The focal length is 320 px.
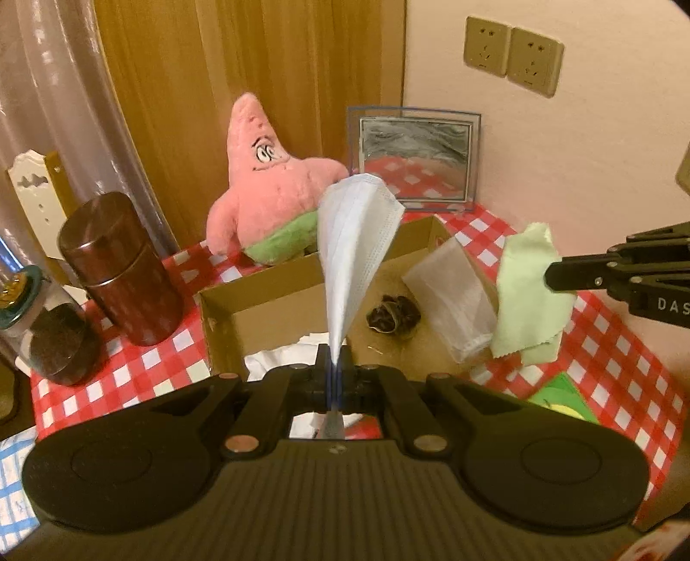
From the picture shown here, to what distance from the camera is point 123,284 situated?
31.5 cm

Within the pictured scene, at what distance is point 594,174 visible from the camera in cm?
33.4

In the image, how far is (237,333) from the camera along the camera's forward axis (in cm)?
40.3

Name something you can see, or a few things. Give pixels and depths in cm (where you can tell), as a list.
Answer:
- brown canister (120, 268): 30.5 cm
- open cardboard box (242, 302): 41.3 cm
- pale blue face mask (355, 241)
- dark scrunchie (392, 317): 37.9 cm
- translucent pouch (453, 297): 37.2 cm

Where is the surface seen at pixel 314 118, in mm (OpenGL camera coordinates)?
(-38, 267, -511)

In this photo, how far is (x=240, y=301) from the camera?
1.350ft

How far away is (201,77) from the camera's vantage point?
1.168ft

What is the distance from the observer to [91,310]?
430mm

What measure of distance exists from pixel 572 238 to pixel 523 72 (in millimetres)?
272

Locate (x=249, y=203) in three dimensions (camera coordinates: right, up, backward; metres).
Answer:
(-0.112, 0.089, -0.398)

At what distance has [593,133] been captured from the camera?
12.04 inches

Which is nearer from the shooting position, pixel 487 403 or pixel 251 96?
pixel 487 403

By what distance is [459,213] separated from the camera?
1.749 ft

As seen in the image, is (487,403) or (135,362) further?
(135,362)

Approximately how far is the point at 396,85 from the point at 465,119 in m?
0.190

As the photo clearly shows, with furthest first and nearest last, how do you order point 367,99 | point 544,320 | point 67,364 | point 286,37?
point 367,99
point 286,37
point 67,364
point 544,320

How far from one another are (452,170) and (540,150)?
0.156 meters

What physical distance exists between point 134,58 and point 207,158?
7.86 inches
